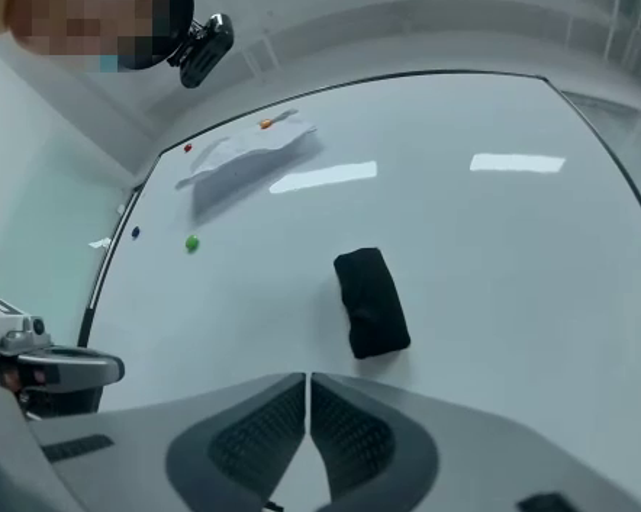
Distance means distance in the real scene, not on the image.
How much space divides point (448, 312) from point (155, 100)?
2.921 metres

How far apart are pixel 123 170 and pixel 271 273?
220.3cm

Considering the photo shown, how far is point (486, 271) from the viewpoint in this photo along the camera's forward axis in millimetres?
221

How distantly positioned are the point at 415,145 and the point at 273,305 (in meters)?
0.328

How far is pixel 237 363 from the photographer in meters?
0.251

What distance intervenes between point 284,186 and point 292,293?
188 millimetres

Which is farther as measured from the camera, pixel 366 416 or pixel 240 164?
pixel 240 164

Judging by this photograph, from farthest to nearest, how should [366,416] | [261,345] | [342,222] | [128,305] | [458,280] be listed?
[128,305] → [342,222] → [261,345] → [458,280] → [366,416]

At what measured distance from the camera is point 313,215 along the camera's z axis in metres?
0.317

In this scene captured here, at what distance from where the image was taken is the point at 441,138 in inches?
12.53

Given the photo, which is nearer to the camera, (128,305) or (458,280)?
(458,280)

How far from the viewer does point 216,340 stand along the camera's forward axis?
0.893ft

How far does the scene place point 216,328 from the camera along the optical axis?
0.279 m

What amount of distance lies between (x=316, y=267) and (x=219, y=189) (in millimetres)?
281

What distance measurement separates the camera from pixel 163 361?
278mm

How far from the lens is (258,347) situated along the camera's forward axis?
9.97 inches

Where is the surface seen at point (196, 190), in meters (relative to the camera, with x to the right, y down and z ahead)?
(-0.272, -0.149, 0.435)

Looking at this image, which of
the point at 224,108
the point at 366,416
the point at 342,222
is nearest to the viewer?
the point at 366,416

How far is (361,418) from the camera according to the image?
0.067m

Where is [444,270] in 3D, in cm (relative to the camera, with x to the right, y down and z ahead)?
(14.3, 1.5, 23.6)

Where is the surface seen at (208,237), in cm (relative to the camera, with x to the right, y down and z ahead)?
(-19.9, -3.6, 36.1)

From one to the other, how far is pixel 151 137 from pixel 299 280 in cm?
271.6

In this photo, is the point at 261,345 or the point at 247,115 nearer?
the point at 261,345
